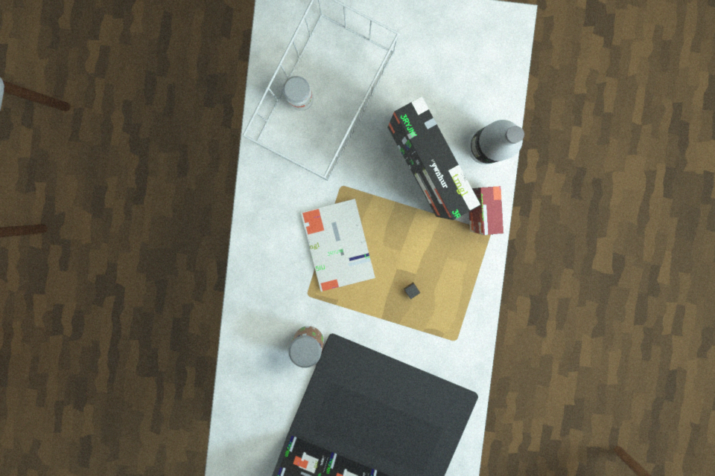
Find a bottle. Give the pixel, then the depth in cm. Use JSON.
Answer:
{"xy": [495, 142], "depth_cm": 136.9}

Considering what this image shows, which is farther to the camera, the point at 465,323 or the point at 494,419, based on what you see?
the point at 494,419

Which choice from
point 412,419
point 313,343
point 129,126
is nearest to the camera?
point 313,343

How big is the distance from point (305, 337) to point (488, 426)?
1046 millimetres

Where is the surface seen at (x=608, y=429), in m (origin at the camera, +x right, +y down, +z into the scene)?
(0.782, 0.598, 2.317)

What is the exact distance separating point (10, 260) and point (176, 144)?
0.625 m

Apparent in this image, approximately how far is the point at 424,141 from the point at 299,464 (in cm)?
72.5

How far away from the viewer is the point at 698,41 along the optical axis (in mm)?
2258

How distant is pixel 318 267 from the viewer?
1.592 meters

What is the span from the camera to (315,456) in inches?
62.14

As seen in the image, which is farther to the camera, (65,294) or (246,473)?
(65,294)

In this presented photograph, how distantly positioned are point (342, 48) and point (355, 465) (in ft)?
2.932

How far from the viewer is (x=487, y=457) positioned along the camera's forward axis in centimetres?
232.0

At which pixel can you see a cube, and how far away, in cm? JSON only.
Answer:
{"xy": [412, 290], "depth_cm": 158.1}

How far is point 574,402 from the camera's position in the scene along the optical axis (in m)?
2.312

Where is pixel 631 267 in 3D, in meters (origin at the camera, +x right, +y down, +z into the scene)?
(0.847, 0.091, 2.292)

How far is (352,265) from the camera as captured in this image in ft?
5.223

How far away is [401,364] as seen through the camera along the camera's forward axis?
63.13 inches

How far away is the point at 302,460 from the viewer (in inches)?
61.33
